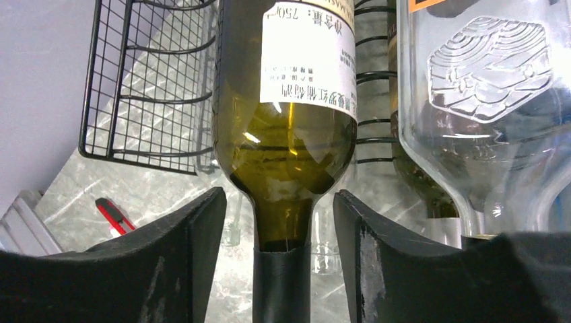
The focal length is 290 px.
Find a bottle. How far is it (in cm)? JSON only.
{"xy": [284, 107], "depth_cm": 12.1}
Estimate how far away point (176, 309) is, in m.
0.087
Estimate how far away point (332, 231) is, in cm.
28.0
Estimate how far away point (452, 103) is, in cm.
11.1
